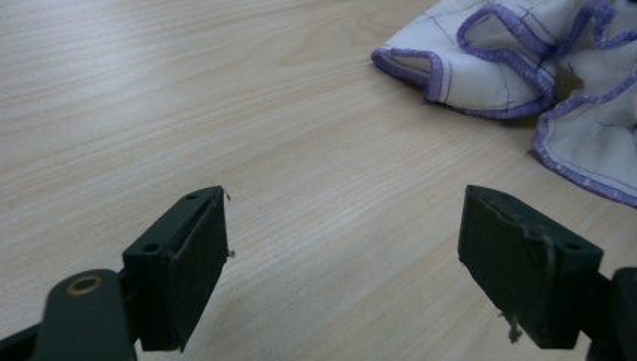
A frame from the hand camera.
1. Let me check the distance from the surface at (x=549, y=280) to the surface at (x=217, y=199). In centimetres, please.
About 7.9cm, straight-line.
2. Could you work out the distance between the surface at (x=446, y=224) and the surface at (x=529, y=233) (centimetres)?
The distance is about 8.5cm.
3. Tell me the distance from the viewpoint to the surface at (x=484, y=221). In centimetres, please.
Maybe 8.3cm.
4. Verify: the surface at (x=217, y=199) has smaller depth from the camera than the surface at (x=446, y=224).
Yes
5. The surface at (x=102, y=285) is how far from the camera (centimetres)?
The surface at (x=102, y=285) sits about 6.0cm away.
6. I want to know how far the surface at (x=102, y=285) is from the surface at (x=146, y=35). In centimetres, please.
Just about 17.8cm.
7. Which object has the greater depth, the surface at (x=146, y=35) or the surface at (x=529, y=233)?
The surface at (x=146, y=35), it's more distant.
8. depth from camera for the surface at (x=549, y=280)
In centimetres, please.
The surface at (x=549, y=280) sits about 6.3cm away.
